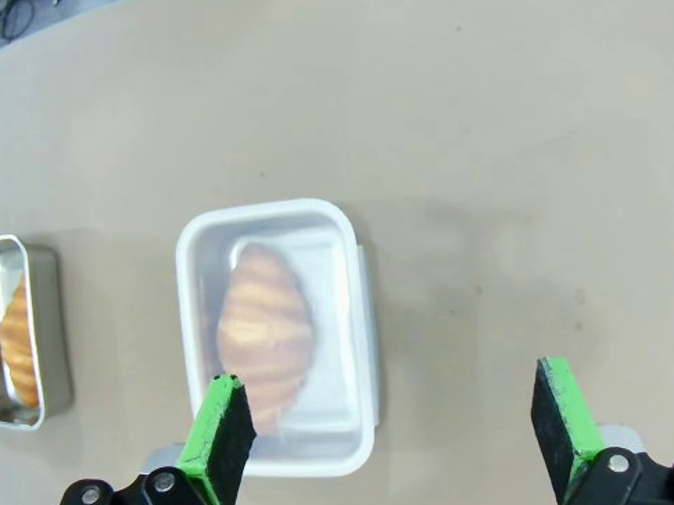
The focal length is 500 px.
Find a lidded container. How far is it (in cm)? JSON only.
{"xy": [282, 333], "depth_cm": 36.3}
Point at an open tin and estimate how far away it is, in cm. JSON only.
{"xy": [9, 330], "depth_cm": 38.8}
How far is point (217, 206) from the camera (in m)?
0.402
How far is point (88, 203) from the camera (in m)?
0.420
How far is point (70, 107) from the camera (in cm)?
42.5
